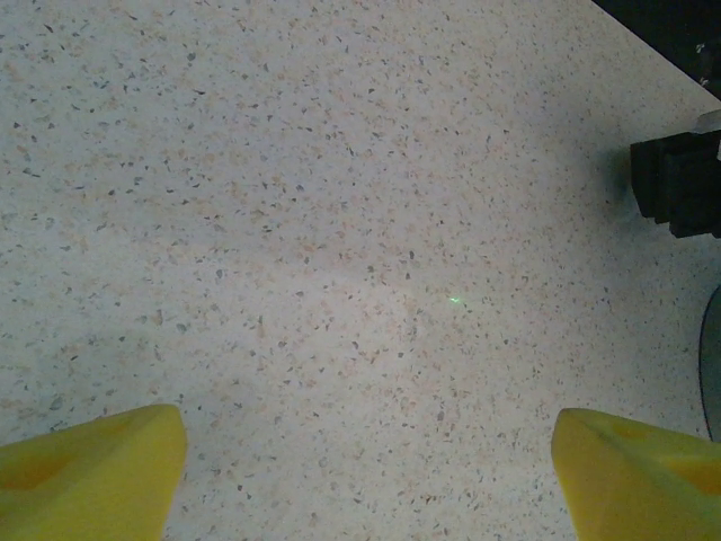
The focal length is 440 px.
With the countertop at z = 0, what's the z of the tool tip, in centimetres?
9.9
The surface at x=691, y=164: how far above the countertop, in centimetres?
6.4
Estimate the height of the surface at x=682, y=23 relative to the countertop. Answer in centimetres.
2.8
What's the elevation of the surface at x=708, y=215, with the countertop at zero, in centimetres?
5.8
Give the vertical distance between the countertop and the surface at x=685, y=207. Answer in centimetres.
5.2
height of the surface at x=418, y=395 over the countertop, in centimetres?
0.0
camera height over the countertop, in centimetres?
18.4
